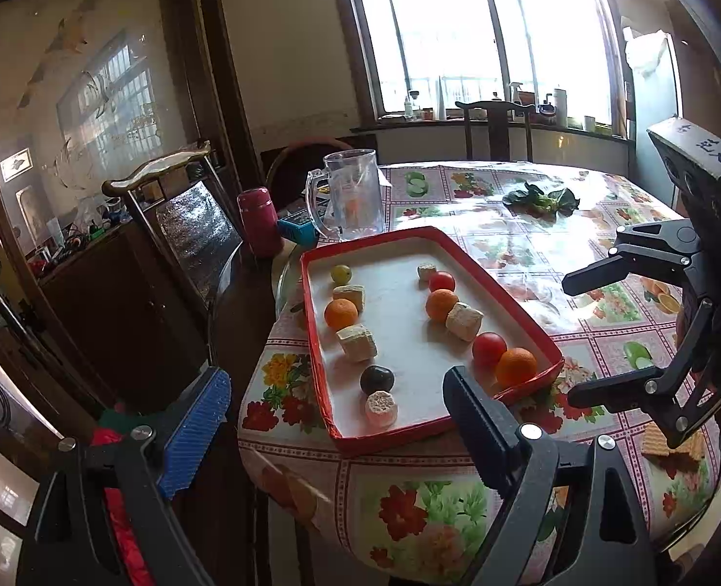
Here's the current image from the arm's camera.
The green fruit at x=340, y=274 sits 383 mm from the camera.
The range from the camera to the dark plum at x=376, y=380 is 235 mm.
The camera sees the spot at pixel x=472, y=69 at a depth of 1417 mm.
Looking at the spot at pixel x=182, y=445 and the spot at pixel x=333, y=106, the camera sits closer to the spot at pixel x=182, y=445.
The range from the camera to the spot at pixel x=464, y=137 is 1491 mm.
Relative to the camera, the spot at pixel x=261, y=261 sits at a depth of 566 mm.
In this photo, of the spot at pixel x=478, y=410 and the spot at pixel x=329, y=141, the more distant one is the spot at pixel x=329, y=141.
